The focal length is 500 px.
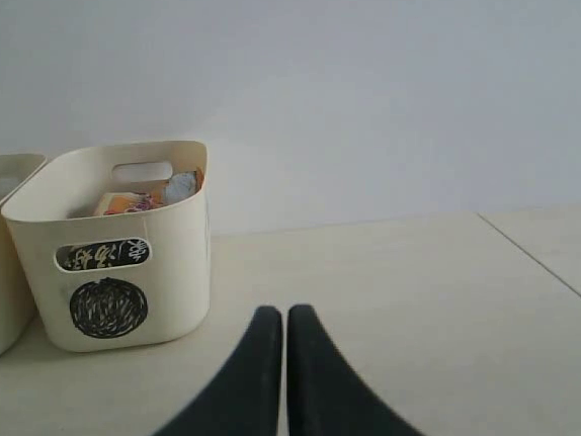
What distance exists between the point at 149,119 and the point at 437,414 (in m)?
0.463

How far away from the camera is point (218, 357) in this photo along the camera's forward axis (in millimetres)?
466

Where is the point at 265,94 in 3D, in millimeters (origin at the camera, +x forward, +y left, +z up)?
(625, 31, 156)

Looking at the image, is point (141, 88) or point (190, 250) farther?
point (141, 88)

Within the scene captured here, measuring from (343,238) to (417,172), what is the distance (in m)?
0.140

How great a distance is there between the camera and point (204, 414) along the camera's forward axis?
0.073m

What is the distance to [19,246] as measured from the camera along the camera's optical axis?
429 mm

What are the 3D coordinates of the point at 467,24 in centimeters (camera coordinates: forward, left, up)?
(61.2, -21.7, 23.8)

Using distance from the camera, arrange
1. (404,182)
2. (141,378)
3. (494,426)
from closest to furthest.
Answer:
(494,426), (141,378), (404,182)

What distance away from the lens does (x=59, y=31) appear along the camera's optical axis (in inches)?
22.37

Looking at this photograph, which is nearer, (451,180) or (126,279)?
(126,279)

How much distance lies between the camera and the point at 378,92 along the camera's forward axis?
63.9 centimetres

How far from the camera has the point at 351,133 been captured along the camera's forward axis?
66.0 centimetres

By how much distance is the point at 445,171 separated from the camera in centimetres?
70.2

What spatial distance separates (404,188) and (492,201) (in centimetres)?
13.7

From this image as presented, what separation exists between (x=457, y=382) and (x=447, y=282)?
16.2 cm

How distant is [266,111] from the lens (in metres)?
0.635

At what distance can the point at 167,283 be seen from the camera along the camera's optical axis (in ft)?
1.511

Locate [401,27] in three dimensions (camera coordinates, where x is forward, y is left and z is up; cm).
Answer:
(60.5, -13.5, 23.2)

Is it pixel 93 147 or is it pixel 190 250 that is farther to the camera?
pixel 93 147

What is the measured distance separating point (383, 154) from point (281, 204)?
0.156m

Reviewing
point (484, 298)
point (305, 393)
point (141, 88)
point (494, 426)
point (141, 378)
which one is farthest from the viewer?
point (141, 88)

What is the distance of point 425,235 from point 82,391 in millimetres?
457
